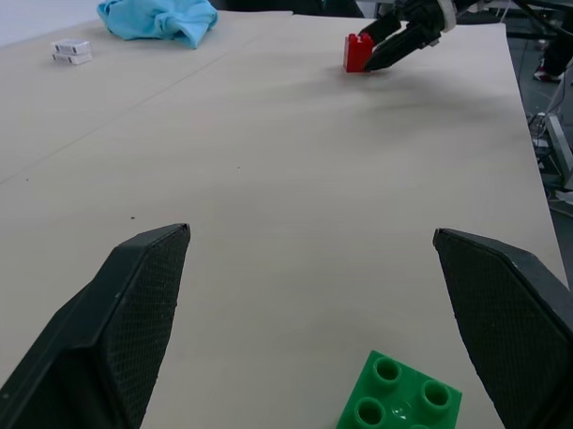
What margin of depth does the surface at (448, 117) have over the green cube @ (399, 401)? (Unit: meters)
0.245 meters
which one closer to camera, the surface at (524, 146) or the surface at (520, 95)?
the surface at (524, 146)
So how far away from us is the surface at (255, 45) in this picture? (Unit: meters)
0.618 meters
distance camera the surface at (538, 323)
(Unit: meters)
0.063 meters
So which is further, the surface at (182, 20) or the surface at (154, 118)?
the surface at (182, 20)
The surface at (182, 20) from the surface at (448, 117), distance? (Unit: meters)
0.455 meters
